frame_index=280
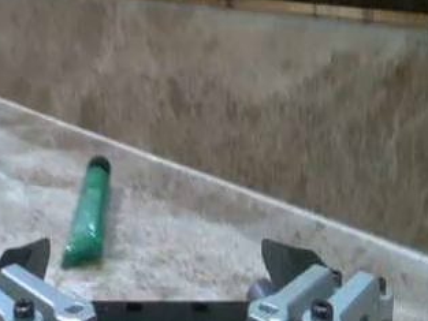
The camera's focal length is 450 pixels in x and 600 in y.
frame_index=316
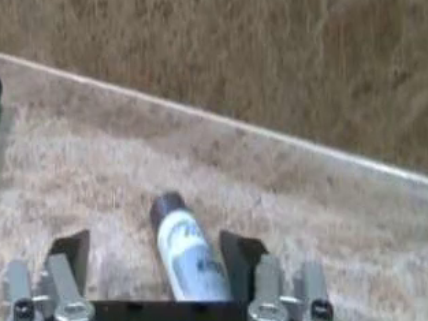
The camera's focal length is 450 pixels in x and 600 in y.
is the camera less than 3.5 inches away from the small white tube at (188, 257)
No.
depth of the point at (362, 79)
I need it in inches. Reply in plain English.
The point at (362, 79) sits 11.6 inches from the camera.
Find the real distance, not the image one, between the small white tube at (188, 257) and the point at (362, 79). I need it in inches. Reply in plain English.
The distance from the small white tube at (188, 257) to the point at (362, 79) is 5.9 inches.
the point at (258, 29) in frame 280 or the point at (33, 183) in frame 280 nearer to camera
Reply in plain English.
Looking at the point at (258, 29) in frame 280 and the point at (33, 183) in frame 280, the camera sits closer to the point at (258, 29) in frame 280.
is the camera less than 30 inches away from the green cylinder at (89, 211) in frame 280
Yes.
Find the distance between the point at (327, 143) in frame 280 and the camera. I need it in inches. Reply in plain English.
Seen from the camera, the point at (327, 143) in frame 280 lies at a depth of 14.6 inches.
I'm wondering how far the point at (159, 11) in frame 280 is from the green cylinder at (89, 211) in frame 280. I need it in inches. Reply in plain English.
The direct distance between the green cylinder at (89, 211) in frame 280 and the point at (159, 11) in frame 280 works out to 6.1 inches.
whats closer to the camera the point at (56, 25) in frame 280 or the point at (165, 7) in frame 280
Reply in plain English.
Of the point at (56, 25) in frame 280 and the point at (165, 7) in frame 280, the shallower in depth is the point at (165, 7) in frame 280.
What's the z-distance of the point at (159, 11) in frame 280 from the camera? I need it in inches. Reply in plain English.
The depth at the point at (159, 11) in frame 280 is 16.2 inches.
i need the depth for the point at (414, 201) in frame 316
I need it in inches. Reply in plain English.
Looking through the camera, the point at (414, 201) in frame 316 is about 11.5 inches away.
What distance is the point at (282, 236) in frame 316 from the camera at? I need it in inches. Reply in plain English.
The camera's distance to the point at (282, 236) in frame 316 comes out to 10.4 inches.
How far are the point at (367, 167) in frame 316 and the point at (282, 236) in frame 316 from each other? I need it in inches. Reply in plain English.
From the point at (367, 167) in frame 316 to the point at (282, 236) in frame 316 it is 3.2 inches.
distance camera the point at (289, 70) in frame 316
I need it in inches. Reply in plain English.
From where the picture was taken, the point at (289, 70) in frame 316 is about 12.0 inches away.
